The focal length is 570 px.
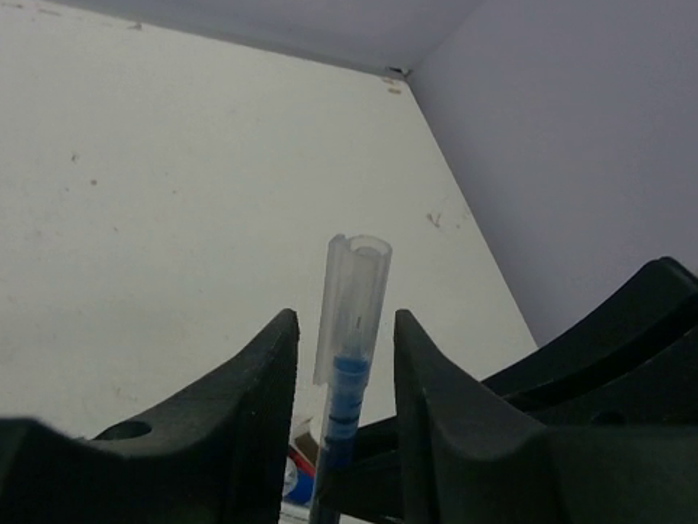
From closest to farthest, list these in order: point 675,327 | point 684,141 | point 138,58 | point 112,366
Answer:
point 675,327
point 112,366
point 138,58
point 684,141

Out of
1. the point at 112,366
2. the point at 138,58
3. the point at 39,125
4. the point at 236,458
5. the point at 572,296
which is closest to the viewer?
the point at 236,458

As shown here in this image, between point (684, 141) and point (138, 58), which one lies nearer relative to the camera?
point (138, 58)

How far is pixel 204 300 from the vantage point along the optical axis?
49.9 centimetres

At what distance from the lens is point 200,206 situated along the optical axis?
21.47 inches

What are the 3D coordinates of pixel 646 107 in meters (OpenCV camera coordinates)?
(0.380, -0.197, 0.700)

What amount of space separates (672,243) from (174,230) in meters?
0.588

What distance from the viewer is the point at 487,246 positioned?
2.698ft

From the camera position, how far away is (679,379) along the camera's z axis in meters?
0.142

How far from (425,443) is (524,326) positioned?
0.739 metres

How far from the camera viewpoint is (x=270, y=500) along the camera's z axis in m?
0.107

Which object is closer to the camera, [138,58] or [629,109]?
[138,58]

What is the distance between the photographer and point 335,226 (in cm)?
64.7

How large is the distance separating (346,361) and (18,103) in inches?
18.31

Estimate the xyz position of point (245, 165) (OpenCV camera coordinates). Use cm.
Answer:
(-11.0, -10.3, 60.7)

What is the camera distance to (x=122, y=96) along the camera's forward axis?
21.76 inches

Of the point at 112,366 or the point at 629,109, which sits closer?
the point at 112,366

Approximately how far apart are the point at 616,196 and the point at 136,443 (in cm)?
77.3

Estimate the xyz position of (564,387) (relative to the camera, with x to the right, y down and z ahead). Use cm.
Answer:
(6.4, 3.7, 16.5)

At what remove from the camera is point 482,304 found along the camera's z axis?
0.746 m

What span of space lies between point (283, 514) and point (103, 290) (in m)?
0.225

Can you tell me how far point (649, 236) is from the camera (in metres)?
0.707

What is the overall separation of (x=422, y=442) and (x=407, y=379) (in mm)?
19
